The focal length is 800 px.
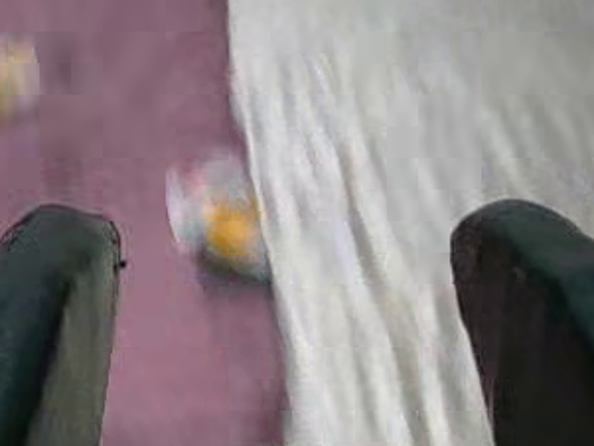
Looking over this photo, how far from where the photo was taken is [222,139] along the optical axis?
0.662m

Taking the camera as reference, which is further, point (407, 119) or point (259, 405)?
point (407, 119)

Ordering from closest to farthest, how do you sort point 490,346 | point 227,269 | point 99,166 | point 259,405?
point 490,346, point 259,405, point 227,269, point 99,166

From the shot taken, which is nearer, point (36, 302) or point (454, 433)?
point (36, 302)

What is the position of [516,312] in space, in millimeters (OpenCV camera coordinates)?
(23, 10, 88)

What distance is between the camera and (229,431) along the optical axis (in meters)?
0.426

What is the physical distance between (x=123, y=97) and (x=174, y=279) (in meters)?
0.244

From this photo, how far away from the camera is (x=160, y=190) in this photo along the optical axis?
602mm

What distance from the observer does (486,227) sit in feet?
0.327

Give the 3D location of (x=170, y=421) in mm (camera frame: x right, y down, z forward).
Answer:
(-66, 103, 418)

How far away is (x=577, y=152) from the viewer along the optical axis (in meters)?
0.675

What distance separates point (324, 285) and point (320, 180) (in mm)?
118

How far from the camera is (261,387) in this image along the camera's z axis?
0.463 m

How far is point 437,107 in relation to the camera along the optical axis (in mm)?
729

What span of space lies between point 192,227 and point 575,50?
457mm

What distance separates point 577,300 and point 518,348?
1.4 cm

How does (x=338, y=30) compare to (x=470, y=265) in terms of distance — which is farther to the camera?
(x=338, y=30)

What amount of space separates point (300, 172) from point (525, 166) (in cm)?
18.1

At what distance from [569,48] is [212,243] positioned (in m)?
0.455

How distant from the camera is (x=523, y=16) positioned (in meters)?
0.866

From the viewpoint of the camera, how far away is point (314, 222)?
2.005ft

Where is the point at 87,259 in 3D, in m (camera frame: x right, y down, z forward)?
(-0.022, 0.004, 0.082)

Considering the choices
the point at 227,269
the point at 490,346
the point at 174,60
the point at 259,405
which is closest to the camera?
the point at 490,346
